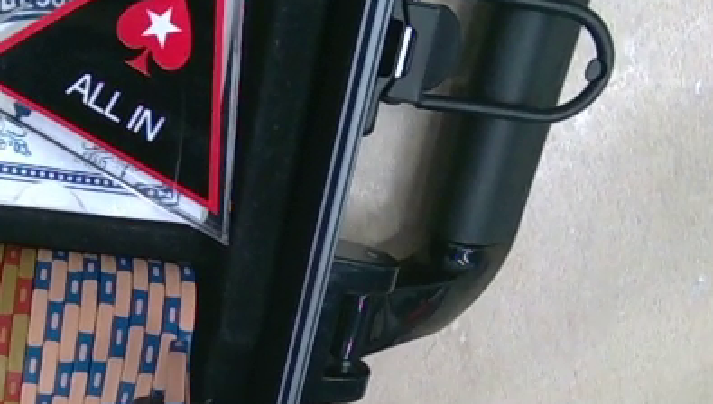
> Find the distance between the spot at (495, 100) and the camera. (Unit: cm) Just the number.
19
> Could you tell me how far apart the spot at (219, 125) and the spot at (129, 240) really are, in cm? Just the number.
3
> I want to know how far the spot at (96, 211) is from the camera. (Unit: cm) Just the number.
16
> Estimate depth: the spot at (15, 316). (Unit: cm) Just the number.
15
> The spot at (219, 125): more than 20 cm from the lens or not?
no
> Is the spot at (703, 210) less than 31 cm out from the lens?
yes
